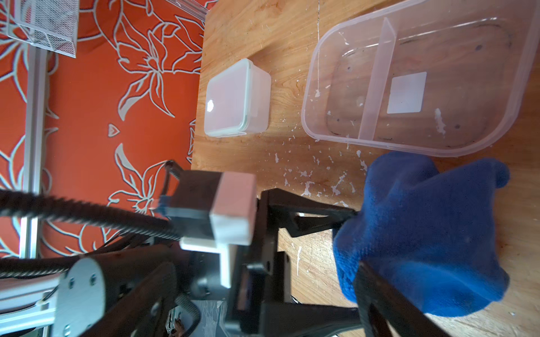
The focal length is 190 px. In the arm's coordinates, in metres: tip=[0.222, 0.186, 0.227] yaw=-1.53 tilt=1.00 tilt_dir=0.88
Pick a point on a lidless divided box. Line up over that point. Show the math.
Lidless divided box: pixel (438, 58)
Spot straight below the gripper: (336, 246)
Offset right in the picture ~ 0.054 m
Offset up in the picture ~ 0.178 m
Picture right, in the arm's axes = (cos(yaw), sin(yaw)) = (cos(-1.53), sin(-1.53)) = (0.041, -0.999)
Picture up, in the arm's axes = (-sin(yaw), cos(yaw)) = (0.999, 0.041)
Move = offset right * picture right + offset up * picture up = 0.054 * (0.041, -0.999) + 0.178 * (0.999, 0.041) = (0.180, -0.047) m
Goal = tip + move = (0.222, 0.186) + (0.180, -0.047) = (0.402, 0.139) m
Length of the move = sqrt(0.180**2 + (-0.047)**2) = 0.186 m
Lined up already (within 0.02 m)? 0.186 >= 0.02, so no
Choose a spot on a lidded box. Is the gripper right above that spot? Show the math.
Lidded box: pixel (234, 98)
Spot straight below the gripper: (336, 246)
Offset right in the picture ~ -0.253 m
Offset up in the picture ~ 0.218 m
Picture right, in the arm's axes = (cos(yaw), sin(yaw)) = (cos(-1.53), sin(-1.53)) = (0.041, -0.999)
Picture up, in the arm's axes = (-sin(yaw), cos(yaw)) = (0.999, 0.041)
Move = offset right * picture right + offset up * picture up = -0.253 * (0.041, -0.999) + 0.218 * (0.999, 0.041) = (0.207, 0.262) m
Goal = tip + move = (0.222, 0.186) + (0.207, 0.262) = (0.429, 0.448) m
Length of the move = sqrt(0.207**2 + 0.262**2) = 0.334 m
Lined up (within 0.02 m)? 0.334 >= 0.02, so no
